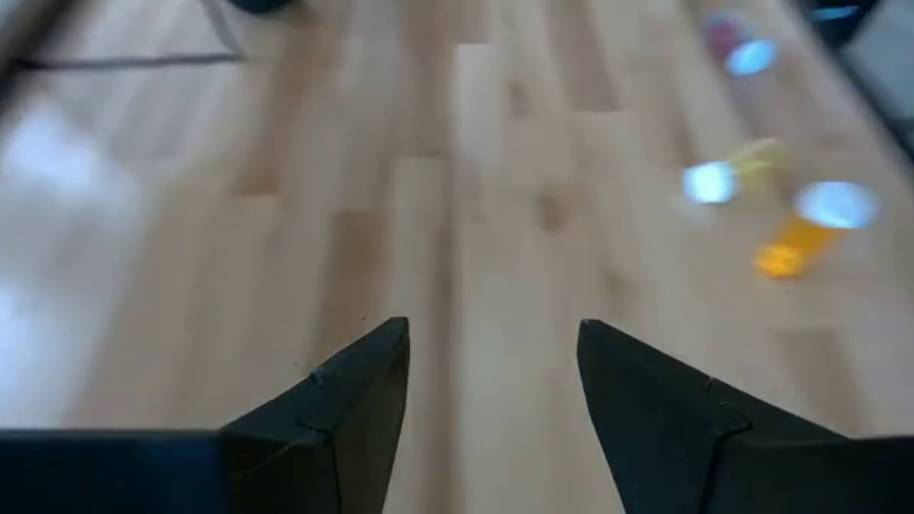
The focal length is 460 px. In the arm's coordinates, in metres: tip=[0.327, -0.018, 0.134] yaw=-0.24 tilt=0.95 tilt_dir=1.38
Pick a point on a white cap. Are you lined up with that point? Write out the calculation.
White cap: at (836, 204)
Where the gripper would land if lowered vertically: (502, 467)
Error right in the image ≈ 0.177 m
Error up in the image ≈ 0.110 m
Image right, in the arm's axes = (cos(yaw), sin(yaw)) = (cos(-0.24), sin(-0.24)) = (0.971, -0.238)
Image up, in the arm's axes = (-sin(yaw), cos(yaw)) = (0.238, 0.971)
Move = error right × image right + error up × image up = 0.177 × (0.971, -0.238) + 0.110 × (0.238, 0.971) = (0.198, 0.065) m
Target = tip + move = (0.327, -0.018) + (0.198, 0.065) = (0.525, 0.047) m
Distance to move = √(0.198² + 0.065²) = 0.208 m
Lined up (within 0.02 m)? 0.208 ≥ 0.02, so no
